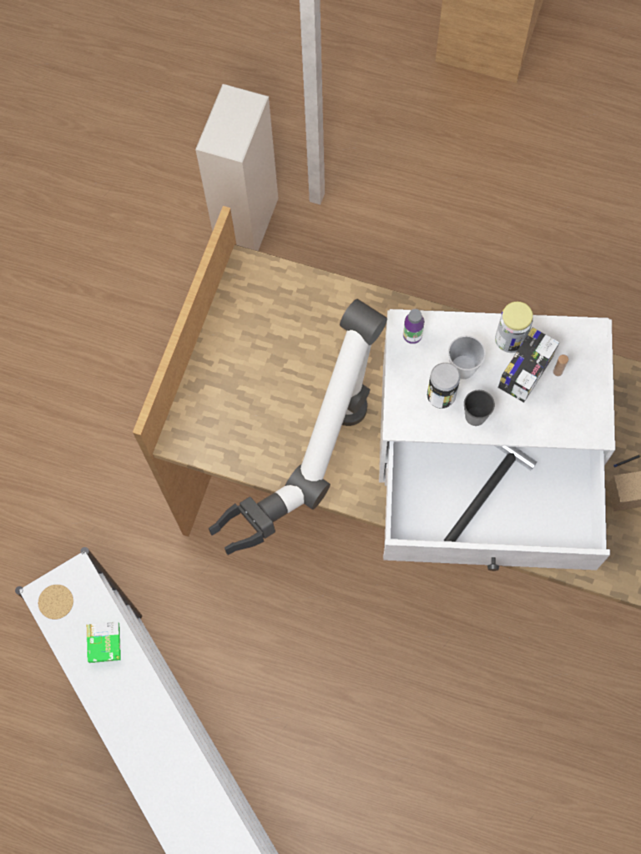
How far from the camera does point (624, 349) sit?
4.061 m

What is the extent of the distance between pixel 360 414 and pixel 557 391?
1.750 ft

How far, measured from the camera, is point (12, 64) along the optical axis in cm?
446.5

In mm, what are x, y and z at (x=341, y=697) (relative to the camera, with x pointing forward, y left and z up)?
(3706, -64, -809)

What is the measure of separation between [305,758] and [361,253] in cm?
166.4

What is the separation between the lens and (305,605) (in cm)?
379.9

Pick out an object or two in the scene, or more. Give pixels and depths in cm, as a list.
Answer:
- cup (466, 354): 282.0 cm
- hammer (489, 488): 286.4 cm

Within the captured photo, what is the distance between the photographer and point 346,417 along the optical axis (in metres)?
3.102

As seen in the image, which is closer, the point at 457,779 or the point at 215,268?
the point at 215,268

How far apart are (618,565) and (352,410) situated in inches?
29.33

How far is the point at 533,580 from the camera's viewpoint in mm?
3814

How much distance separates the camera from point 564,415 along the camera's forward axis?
9.118 ft

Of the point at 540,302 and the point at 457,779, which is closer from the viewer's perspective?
the point at 457,779

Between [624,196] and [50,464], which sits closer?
[50,464]

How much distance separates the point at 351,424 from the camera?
3120 millimetres

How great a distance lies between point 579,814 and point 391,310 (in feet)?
5.479

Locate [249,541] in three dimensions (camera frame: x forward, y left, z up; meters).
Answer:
(2.734, 0.157, -0.253)

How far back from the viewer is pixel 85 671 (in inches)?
114.11
